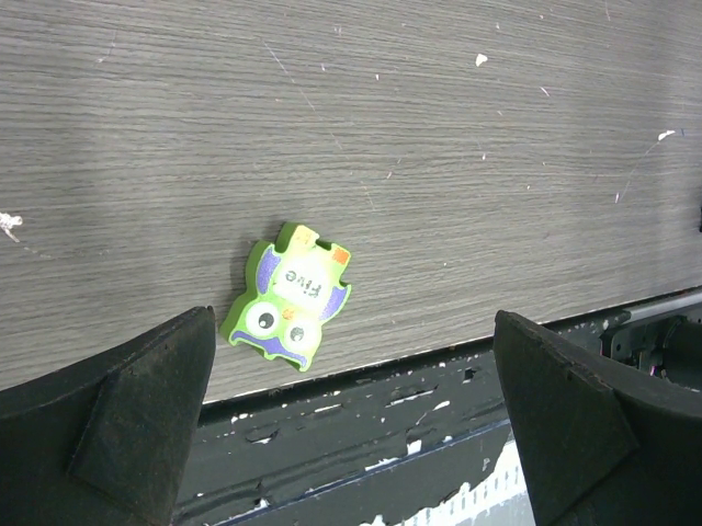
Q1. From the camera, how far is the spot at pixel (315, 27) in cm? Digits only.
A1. 25.2

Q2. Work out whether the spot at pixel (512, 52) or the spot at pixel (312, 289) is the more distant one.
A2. spot at pixel (512, 52)

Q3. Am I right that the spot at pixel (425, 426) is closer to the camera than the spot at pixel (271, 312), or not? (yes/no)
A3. No

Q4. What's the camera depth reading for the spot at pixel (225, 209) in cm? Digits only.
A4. 24.0

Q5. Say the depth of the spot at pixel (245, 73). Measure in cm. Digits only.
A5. 23.7

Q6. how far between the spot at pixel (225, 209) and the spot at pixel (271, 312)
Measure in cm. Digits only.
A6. 5.7

